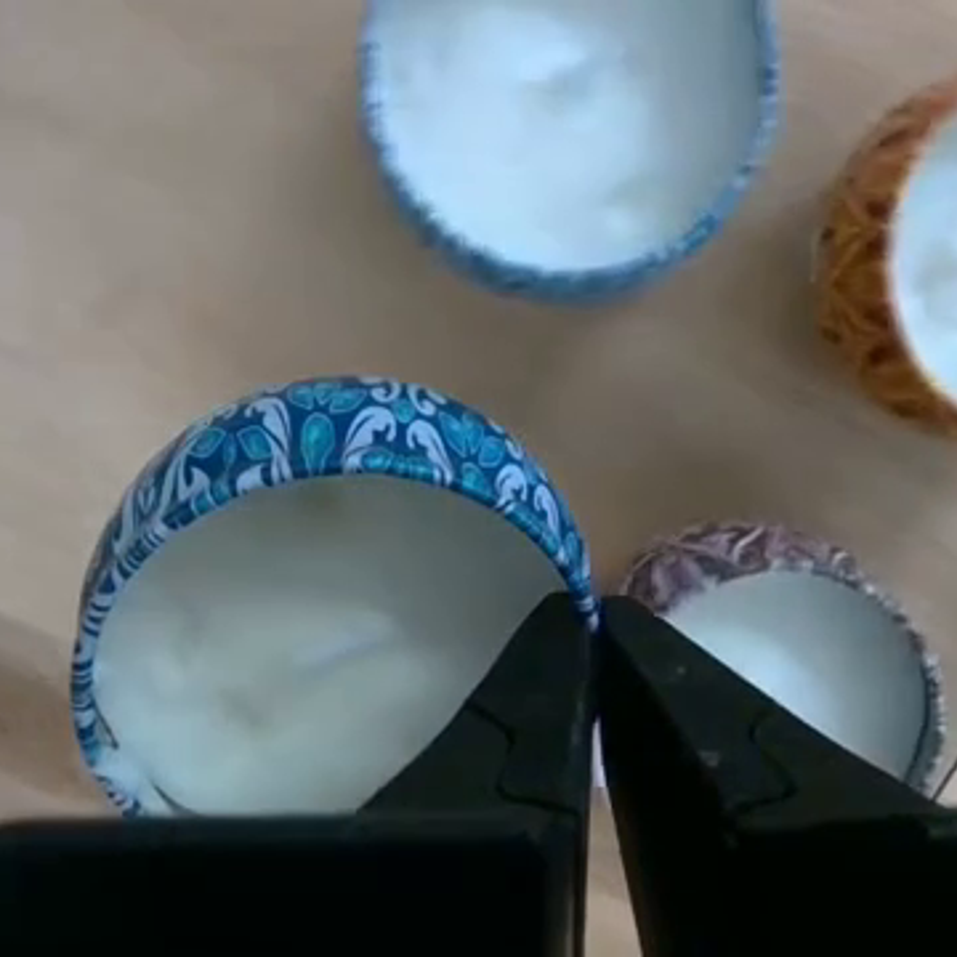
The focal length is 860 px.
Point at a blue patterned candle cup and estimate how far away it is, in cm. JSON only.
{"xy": [336, 543], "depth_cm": 9.9}
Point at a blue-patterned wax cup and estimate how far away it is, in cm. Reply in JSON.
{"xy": [341, 426], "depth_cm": 8.9}
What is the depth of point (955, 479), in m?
0.166
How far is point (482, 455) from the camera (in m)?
0.094
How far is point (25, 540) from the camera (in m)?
0.163
